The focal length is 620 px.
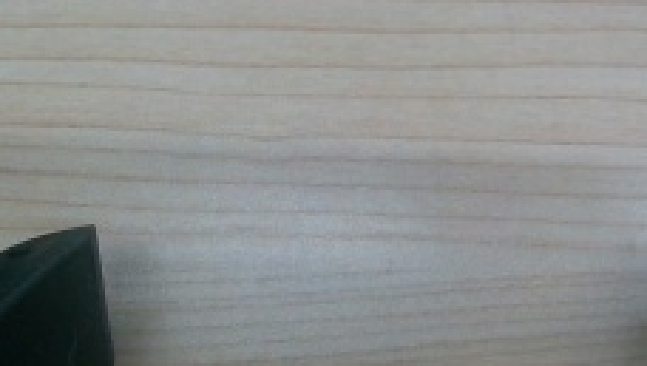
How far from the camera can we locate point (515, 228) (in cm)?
13.0

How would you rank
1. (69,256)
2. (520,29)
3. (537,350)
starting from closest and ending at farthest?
1. (69,256)
2. (537,350)
3. (520,29)

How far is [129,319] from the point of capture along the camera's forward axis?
0.124m

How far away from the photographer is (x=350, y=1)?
0.157m

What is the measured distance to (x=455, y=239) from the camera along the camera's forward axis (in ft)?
0.424

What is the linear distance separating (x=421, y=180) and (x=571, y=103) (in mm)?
41

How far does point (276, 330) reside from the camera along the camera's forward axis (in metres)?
0.122

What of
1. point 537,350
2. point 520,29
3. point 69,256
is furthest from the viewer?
point 520,29

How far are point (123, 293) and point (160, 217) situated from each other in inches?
0.71

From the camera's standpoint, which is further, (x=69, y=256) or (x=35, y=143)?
(x=35, y=143)

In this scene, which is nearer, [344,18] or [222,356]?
[222,356]

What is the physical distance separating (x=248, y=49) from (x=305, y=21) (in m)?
0.016

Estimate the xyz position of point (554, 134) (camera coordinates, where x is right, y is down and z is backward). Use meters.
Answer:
(0.053, -0.011, -0.139)

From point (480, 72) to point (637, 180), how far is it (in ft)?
0.141

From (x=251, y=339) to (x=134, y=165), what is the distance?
0.157 ft

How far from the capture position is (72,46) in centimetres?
15.5

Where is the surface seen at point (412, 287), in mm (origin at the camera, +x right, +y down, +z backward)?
(18, 22, -125)

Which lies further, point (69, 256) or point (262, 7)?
point (262, 7)

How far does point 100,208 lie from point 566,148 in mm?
104

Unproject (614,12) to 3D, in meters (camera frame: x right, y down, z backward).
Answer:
(0.072, -0.042, -0.153)

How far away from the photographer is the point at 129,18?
15.8 cm

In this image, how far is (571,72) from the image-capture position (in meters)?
0.145

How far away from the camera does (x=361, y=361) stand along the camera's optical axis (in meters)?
0.118
